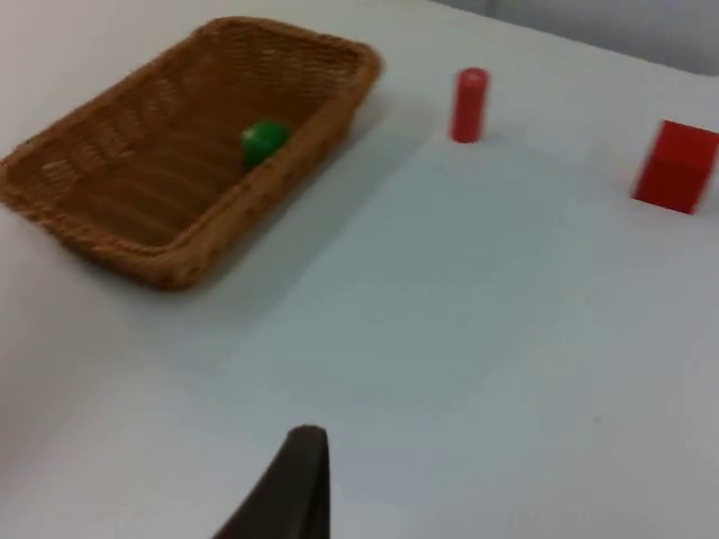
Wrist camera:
Input: Where along the depth axis is point <43, 97>, counting from the camera?
Output: approximately 68.6 cm
Input: Where along the depth axis is point <472, 231>, counting from the camera?
Output: approximately 54.5 cm
Input: Where along the depth axis is point <321, 140>, counting from the camera?
Output: approximately 57.1 cm
Input: Where along the depth axis is point <394, 53>, counting from the camera?
Output: approximately 72.5 cm
Input: Where along the depth axis is point <231, 284>, counting from the camera?
Output: approximately 51.4 cm
Input: Where along the depth axis is point <105, 455>, counting from the camera?
Output: approximately 42.4 cm
